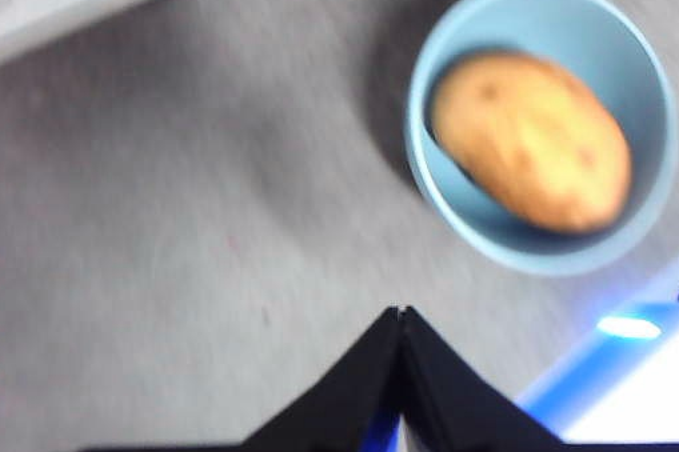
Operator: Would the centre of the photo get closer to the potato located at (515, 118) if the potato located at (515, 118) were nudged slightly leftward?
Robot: Yes.
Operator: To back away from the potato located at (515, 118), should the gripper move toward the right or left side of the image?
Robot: Left.
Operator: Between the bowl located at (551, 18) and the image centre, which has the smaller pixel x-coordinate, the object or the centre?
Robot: The centre.
